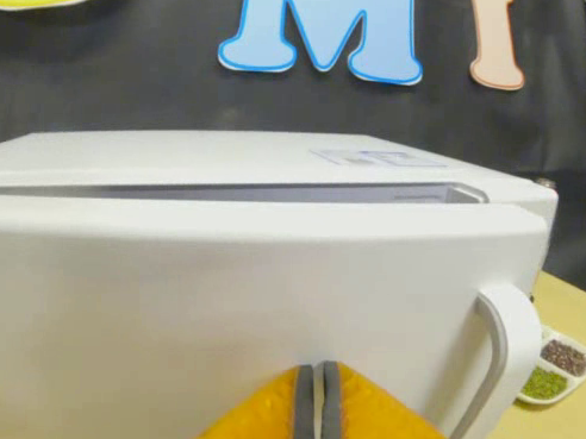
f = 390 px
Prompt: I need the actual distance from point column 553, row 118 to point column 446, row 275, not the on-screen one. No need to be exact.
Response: 34 inches

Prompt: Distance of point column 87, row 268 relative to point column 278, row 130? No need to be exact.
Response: 19 inches

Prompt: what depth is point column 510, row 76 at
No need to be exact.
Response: 26 inches

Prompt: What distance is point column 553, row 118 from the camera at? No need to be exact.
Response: 29 inches

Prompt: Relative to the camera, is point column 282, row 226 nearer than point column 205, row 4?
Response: Yep

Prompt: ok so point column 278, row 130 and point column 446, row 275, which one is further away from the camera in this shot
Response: Point column 278, row 130

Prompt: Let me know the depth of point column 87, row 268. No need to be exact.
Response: 5 inches

